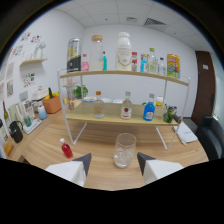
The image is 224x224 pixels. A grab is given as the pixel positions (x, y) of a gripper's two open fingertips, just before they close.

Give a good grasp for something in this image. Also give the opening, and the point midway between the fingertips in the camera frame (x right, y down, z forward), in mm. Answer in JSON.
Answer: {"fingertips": [[112, 143], [138, 147]], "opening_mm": 84, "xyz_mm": [44, 107, 265]}

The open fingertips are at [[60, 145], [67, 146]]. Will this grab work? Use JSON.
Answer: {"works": true}

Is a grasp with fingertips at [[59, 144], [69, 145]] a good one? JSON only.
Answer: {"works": true}

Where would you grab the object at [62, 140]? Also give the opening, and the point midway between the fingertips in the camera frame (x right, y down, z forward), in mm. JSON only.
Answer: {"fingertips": [[60, 147], [68, 143]], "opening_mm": 39, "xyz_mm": [-192, 133, 297]}

